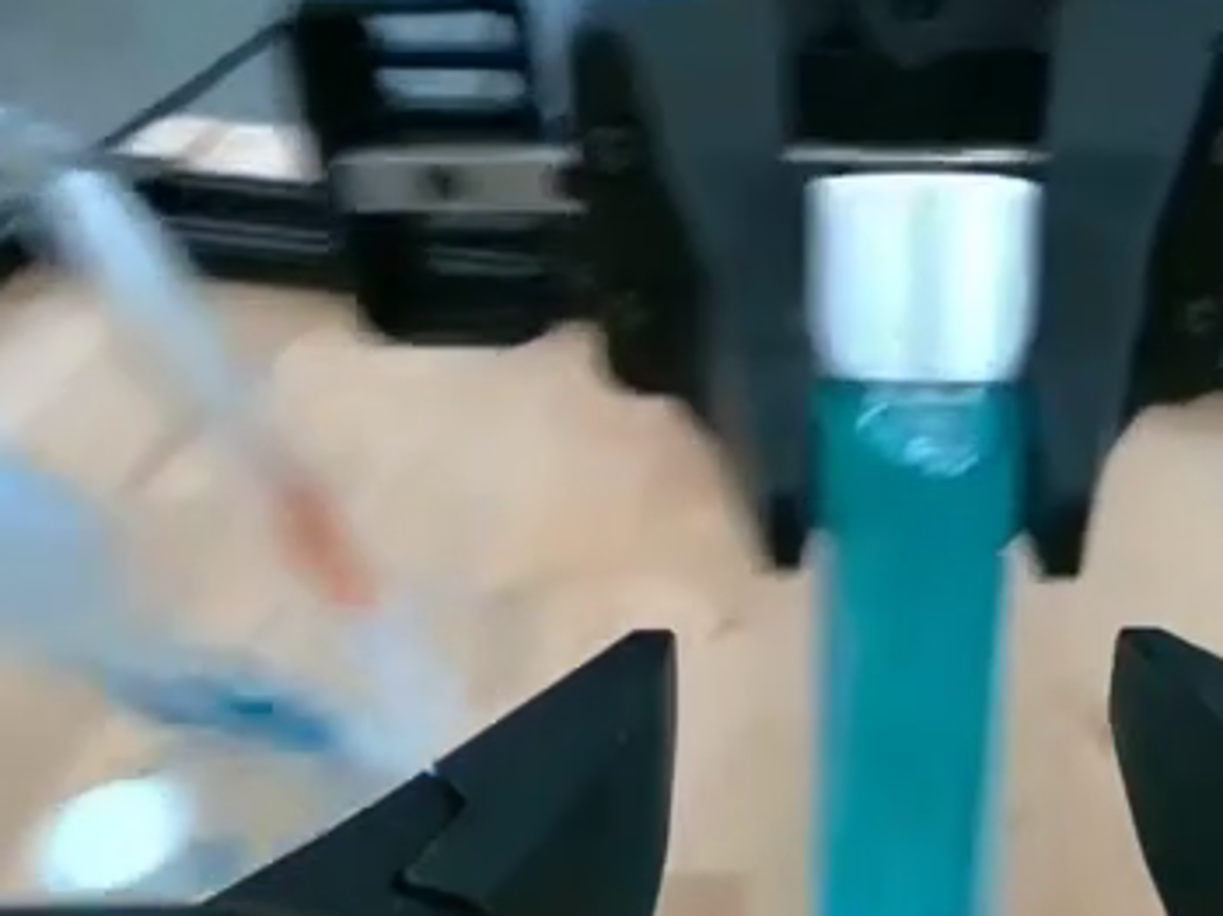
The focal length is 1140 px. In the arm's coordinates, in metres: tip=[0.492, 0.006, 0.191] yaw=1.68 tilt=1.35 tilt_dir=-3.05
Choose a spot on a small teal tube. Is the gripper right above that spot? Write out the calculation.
Small teal tube: pixel (906, 700)
Spot straight below the gripper: (889, 666)
Offset right in the picture: about 0.002 m
Offset up in the picture: about -0.001 m
Picture right, in the arm's axes = (cos(yaw), sin(yaw)) = (cos(1.68), sin(1.68)) = (-0.109, 0.994)
Picture up, in the arm's axes = (-sin(yaw), cos(yaw)) = (-0.994, -0.109)
Move = offset right * picture right + offset up * picture up = 0.002 * (-0.109, 0.994) + (-0.001) * (-0.994, -0.109) = (0.001, 0.002) m
Goal = tip + move = (0.492, 0.006) + (0.001, 0.002) = (0.493, 0.008) m
Length of the move = sqrt(0.001^2 + 0.002^2) = 0.002 m
Lined up (within 0.02 m)? 0.002 < 0.02, so yes
